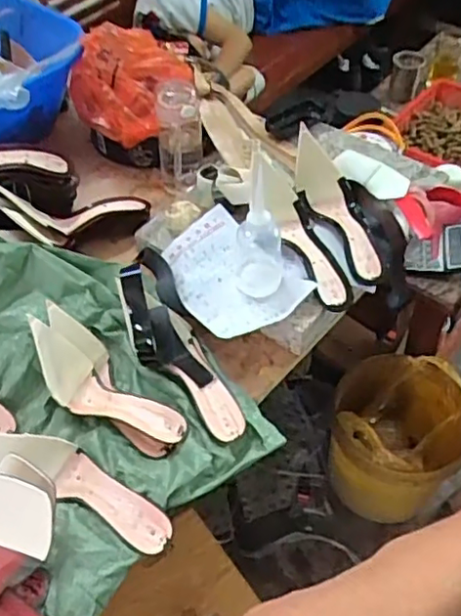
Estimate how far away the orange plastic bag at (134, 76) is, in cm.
103.8
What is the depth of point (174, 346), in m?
0.757
